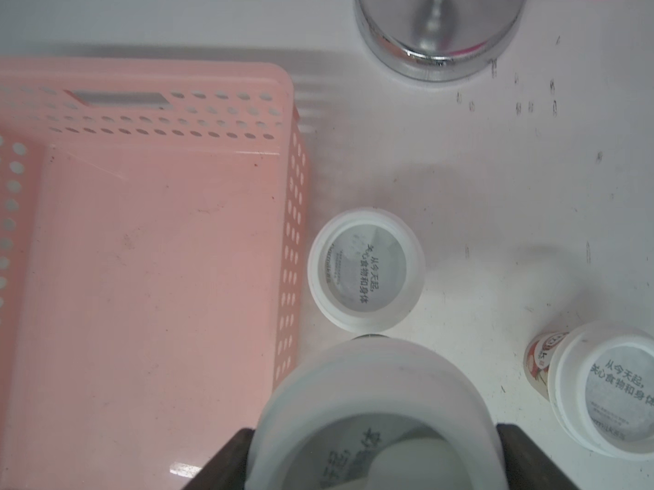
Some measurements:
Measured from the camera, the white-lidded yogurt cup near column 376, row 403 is 7.0 cm away.
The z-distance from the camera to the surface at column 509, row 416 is 22.6 cm.
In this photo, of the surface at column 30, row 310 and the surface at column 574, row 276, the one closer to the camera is the surface at column 574, row 276.
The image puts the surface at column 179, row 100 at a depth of 22.0 cm.
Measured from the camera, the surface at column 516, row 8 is 25.2 cm away.
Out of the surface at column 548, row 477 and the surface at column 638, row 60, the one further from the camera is the surface at column 638, row 60.
